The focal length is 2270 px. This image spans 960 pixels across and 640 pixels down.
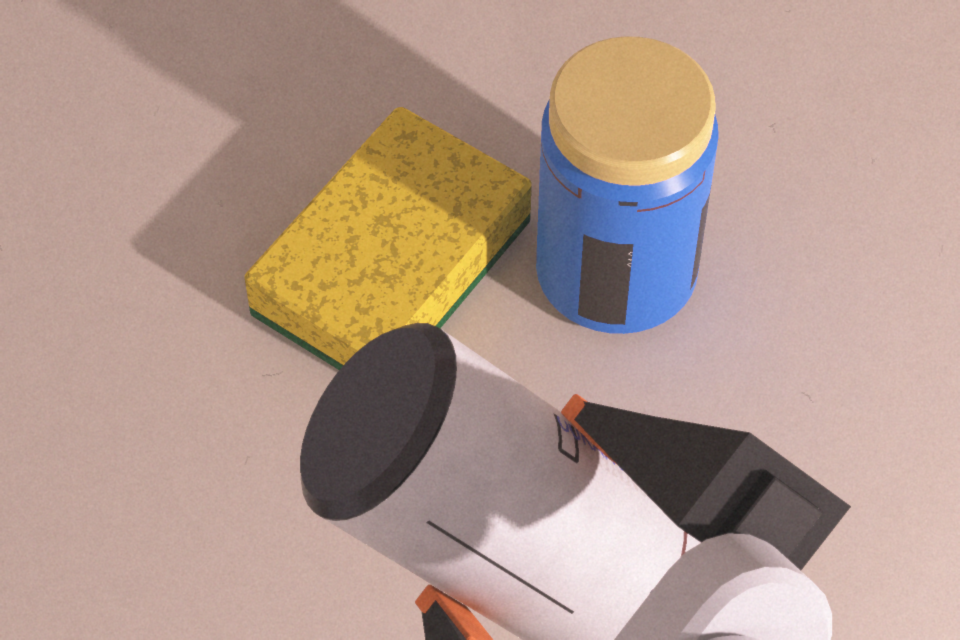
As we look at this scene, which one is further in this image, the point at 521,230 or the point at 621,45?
the point at 521,230

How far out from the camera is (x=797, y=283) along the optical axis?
96.8 centimetres

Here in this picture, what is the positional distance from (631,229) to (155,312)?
214 mm

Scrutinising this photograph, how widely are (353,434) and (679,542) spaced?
11.0 centimetres

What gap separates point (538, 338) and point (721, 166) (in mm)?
121

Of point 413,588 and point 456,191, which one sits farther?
point 456,191

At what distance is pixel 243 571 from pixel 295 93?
237mm

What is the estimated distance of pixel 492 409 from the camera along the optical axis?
660mm

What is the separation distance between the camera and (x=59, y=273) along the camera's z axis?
0.970 m

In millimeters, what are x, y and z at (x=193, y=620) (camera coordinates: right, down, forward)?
(-112, 117, 885)

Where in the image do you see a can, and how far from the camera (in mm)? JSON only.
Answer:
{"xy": [483, 490], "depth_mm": 657}

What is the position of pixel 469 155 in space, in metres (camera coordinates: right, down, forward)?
(-0.004, -0.070, 0.967)

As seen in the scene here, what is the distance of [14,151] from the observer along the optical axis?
1004 mm

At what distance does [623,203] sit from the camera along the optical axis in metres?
0.867

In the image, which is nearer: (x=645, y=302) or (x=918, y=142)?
(x=645, y=302)

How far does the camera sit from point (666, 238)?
2.931 ft

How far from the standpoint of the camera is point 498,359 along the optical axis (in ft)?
3.109

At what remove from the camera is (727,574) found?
582mm
